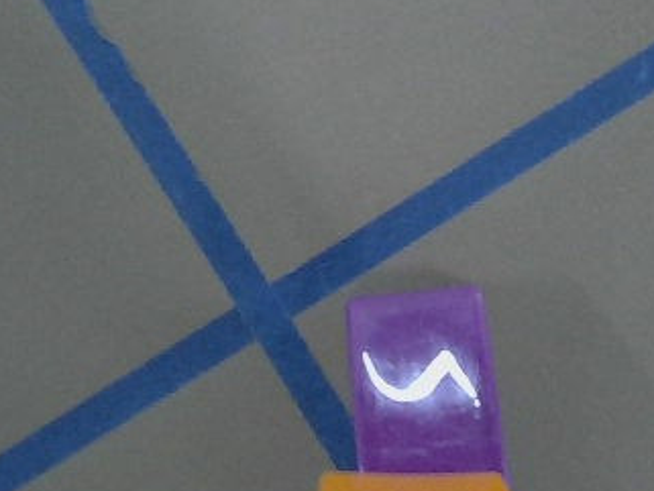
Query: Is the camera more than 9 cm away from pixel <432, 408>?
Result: Yes.
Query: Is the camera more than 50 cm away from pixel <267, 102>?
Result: No.
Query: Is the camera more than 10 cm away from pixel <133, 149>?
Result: Yes.
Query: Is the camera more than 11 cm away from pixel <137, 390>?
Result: Yes.
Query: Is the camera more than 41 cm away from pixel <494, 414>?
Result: No.
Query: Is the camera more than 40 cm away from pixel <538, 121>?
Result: No.
